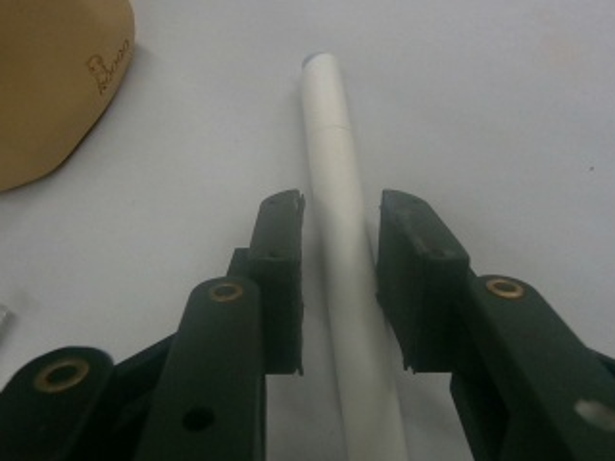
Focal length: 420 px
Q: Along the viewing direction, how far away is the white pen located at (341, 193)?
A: 3.9 inches.
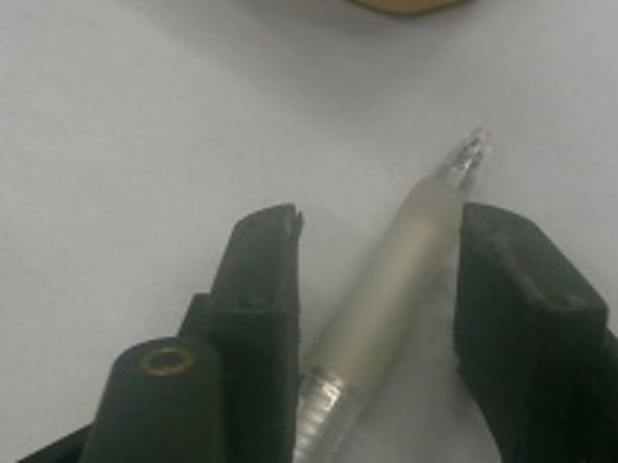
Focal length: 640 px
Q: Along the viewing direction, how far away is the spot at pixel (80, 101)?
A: 5.1 inches.
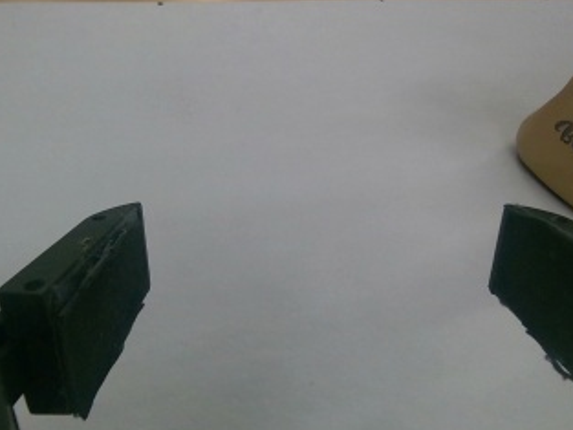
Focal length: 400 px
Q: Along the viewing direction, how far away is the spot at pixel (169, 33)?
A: 11.2 inches.
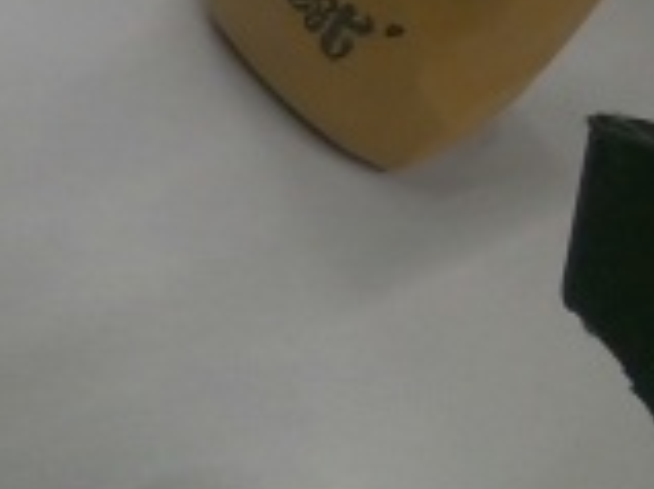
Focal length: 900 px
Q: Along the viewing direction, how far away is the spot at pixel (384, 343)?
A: 7.4 inches.
